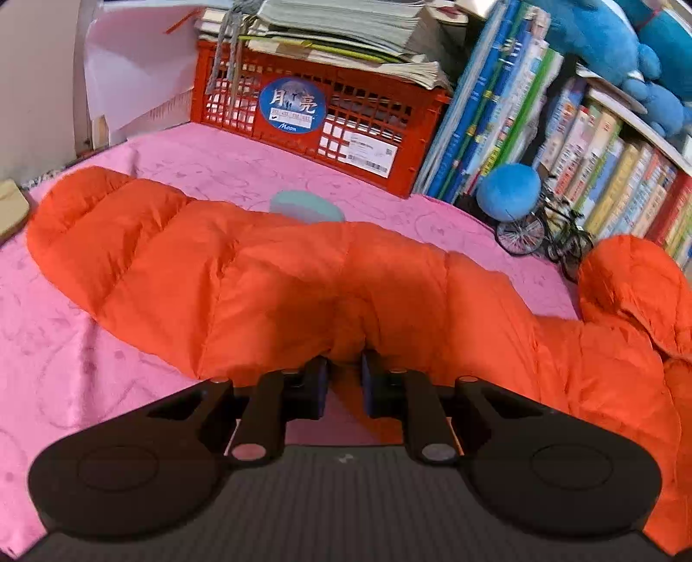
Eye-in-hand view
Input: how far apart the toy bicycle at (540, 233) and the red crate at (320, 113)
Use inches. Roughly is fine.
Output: Just about 12 inches.
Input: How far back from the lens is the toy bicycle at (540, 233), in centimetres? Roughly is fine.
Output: About 34 centimetres from the camera.
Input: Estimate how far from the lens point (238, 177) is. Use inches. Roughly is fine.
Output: Estimated at 13 inches.
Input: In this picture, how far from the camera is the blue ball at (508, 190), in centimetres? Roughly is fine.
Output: Approximately 32 centimetres.
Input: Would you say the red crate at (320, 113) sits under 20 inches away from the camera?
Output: yes
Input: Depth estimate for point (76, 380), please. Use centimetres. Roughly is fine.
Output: It's roughly 12 centimetres from the lens.
